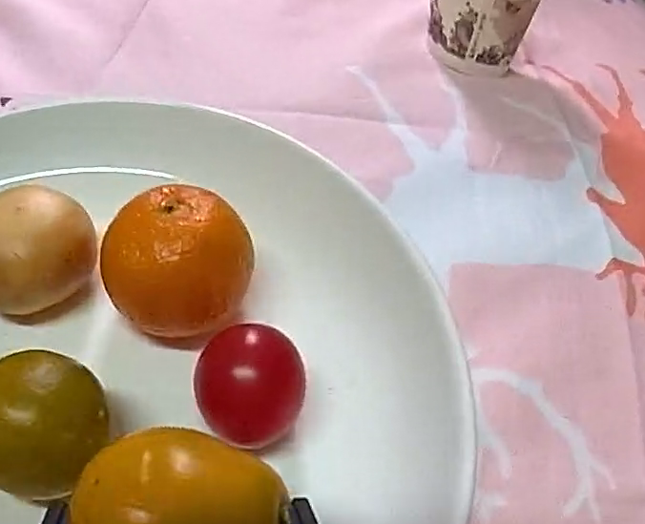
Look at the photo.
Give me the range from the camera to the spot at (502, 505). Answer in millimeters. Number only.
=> 157
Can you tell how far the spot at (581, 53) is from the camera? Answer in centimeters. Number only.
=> 35.6
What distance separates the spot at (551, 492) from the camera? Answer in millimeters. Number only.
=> 160
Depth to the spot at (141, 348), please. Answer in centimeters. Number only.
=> 17.6
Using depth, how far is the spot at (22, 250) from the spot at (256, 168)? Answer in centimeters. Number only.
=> 8.6
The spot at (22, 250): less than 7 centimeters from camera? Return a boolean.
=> false
